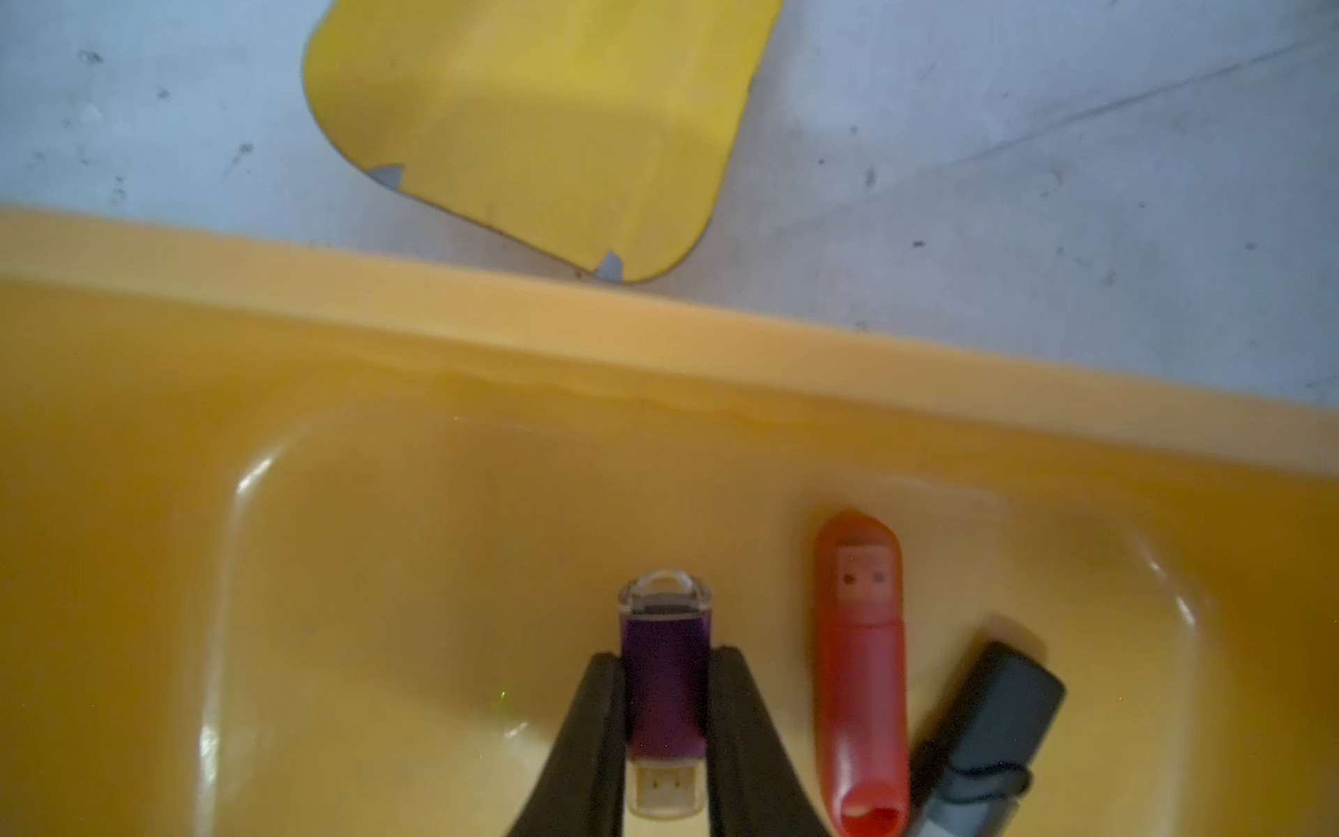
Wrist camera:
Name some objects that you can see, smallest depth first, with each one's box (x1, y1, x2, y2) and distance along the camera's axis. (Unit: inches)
1. yellow metal plate: [305, 0, 780, 281]; 3.7 in
2. red usb flash drive: [815, 511, 909, 837]; 3.7 in
3. black usb flash drive: [905, 642, 1066, 837]; 3.9 in

